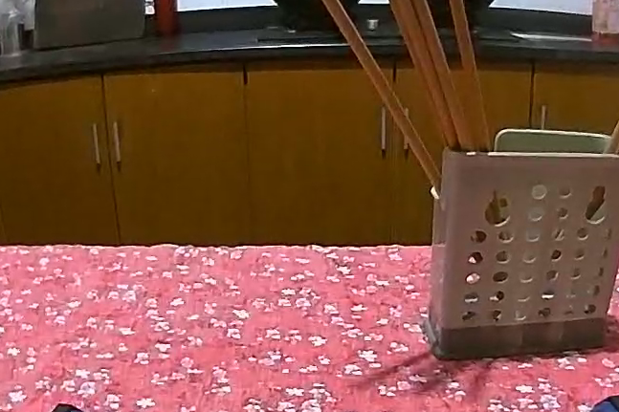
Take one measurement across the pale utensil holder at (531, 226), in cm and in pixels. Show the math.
True span ≈ 15.5 cm
Opposite edges: (526, 353), (541, 131)
Span in pixels = sqrt((541 - 526)^2 + (353 - 131)^2) = 223 px
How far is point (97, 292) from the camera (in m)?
0.471
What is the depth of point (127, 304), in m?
0.453
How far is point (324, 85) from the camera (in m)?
1.459
